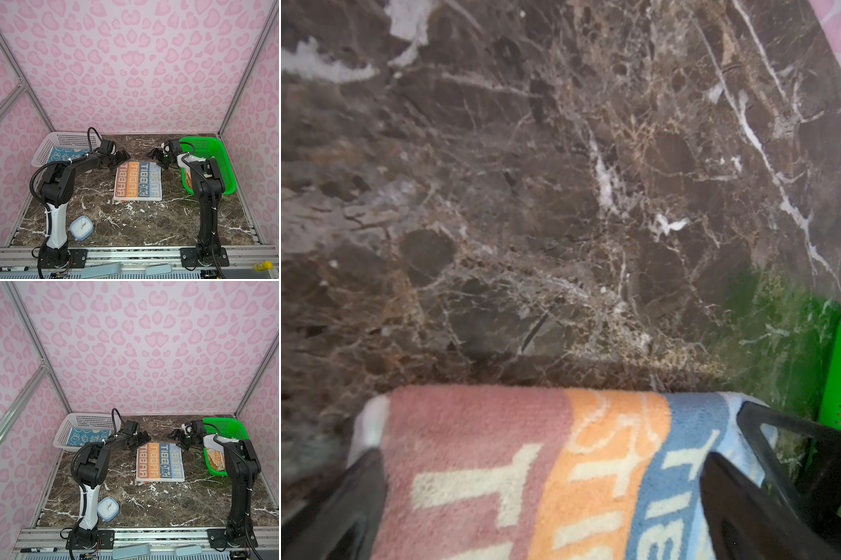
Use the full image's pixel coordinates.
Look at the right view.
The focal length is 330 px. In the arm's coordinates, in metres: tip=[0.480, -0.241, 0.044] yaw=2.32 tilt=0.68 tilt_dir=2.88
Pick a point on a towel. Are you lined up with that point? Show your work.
Towel: at (489, 472)
Spot straight below the gripper: (501, 438)
Gap right in the image ≈ -0.004 m
Gap up in the image ≈ -0.011 m
Image right, in the arm's axes = (cos(yaw), sin(yaw)) = (cos(2.32), sin(2.32)) = (-0.681, 0.732)
Image up, in the arm's axes = (-sin(yaw), cos(yaw)) = (-0.732, -0.681)
Move = gap right × image right + gap up × image up = -0.004 × (-0.681, 0.732) + (-0.011) × (-0.732, -0.681) = (0.011, 0.005) m
Target = tip + move = (0.480, -0.241) + (0.011, 0.005) = (0.491, -0.236) m
Length of the move = √(0.011² + 0.005²) = 0.012 m
Lined up (within 0.02 m)? 0.012 < 0.02, so yes
